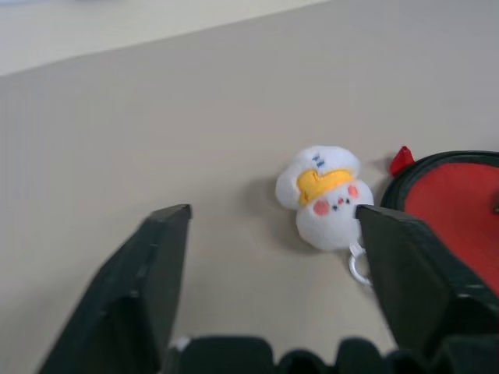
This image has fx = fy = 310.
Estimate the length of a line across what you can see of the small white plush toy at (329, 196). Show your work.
Physical size: about 6.5 cm
Opposite edges: (305, 241), (353, 155)
Apparent size = sqrt((353 - 305)^2 + (241 - 155)^2) = 98 px
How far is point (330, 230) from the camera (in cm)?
18.4
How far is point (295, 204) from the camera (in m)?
0.197
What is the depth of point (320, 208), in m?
0.184
